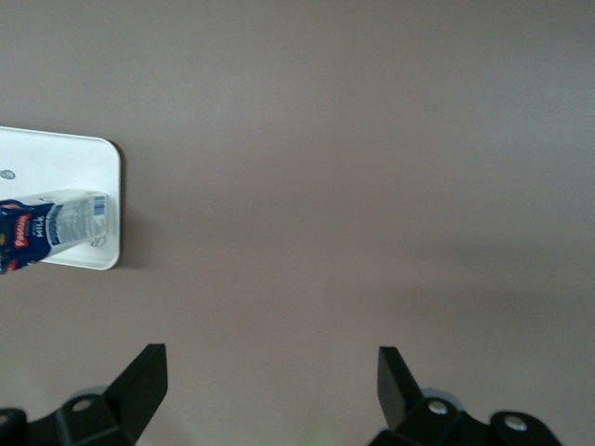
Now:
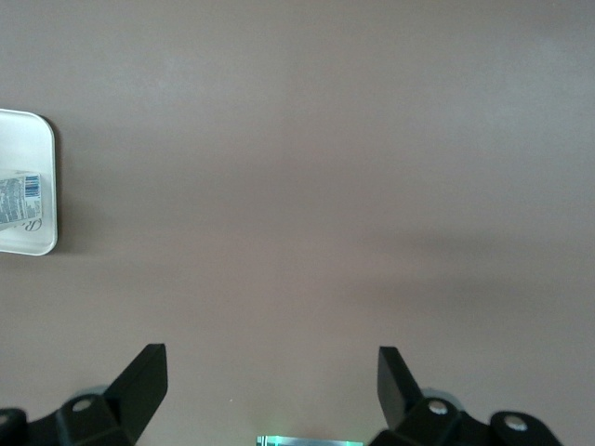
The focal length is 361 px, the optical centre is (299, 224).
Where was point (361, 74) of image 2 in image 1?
[412, 96]
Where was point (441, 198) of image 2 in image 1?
[493, 216]
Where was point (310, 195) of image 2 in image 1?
[361, 214]
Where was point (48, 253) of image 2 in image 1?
[111, 267]
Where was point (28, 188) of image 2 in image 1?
[96, 207]
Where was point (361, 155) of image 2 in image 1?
[412, 174]
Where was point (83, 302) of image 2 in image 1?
[141, 314]
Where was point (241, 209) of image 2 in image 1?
[293, 227]
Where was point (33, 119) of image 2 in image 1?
[102, 144]
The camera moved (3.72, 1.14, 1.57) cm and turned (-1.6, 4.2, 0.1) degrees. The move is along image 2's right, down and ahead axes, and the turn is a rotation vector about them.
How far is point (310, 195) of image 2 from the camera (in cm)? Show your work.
Same point in image 1: (361, 214)
Lens distortion: small
Corrected for the turn = (361, 214) rotated by (1.6, -4.2, -0.1) degrees = (334, 204)
Disparity in x = 334 - 310 = 24 px
Pixels from centre = 334 - 299 = 35 px
Depth = (focal length · move right - pixels from centre · move ahead) / disparity = (361 · 3.72 - 35 · 1.57) / 24 = (1342.92 - 54.95) / 24 = 1287.97 / 24 = 53.7 cm
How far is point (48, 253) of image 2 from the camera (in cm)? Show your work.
Same point in image 1: (111, 267)
Lens distortion: small
Corrected for the turn = (111, 267) rotated by (1.6, -4.2, -0.1) degrees = (77, 259)
Disparity in x = 77 - 48 = 29 px
Pixels from centre = 77 - 299 = -222 px
Depth = (focal length · move right - pixels from centre · move ahead) / disparity = (361 · 3.72 - (-222) · 1.57) / 29 = (1342.92 - (-348.54)) / 29 = 1691.46 / 29 = 58.3 cm
